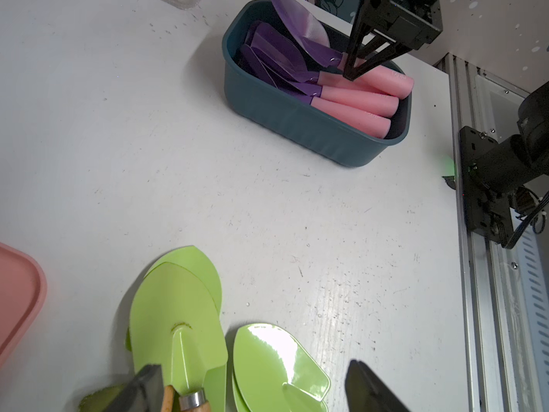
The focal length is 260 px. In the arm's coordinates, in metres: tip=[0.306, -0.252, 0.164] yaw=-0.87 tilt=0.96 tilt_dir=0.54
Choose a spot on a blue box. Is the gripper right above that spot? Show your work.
Blue box: at (311, 123)
Where the gripper would land: (220, 369)
Gap right in the image ~ 0.089 m
Gap up in the image ~ 0.239 m
Image right, in the arm's axes = (cos(yaw), sin(yaw)) = (cos(-0.87), sin(-0.87)) = (0.645, -0.764)
Image up, in the arm's axes = (-sin(yaw), cos(yaw)) = (0.764, 0.645)
Move = gap right * image right + gap up * image up = 0.089 * (0.645, -0.764) + 0.239 * (0.764, 0.645) = (0.240, 0.086) m
Goal = tip + move = (0.306, -0.252) + (0.240, 0.086) = (0.546, -0.166) m
Length of the move = sqrt(0.240**2 + 0.086**2) = 0.255 m
Lined up (within 0.02 m)? 0.255 >= 0.02, so no
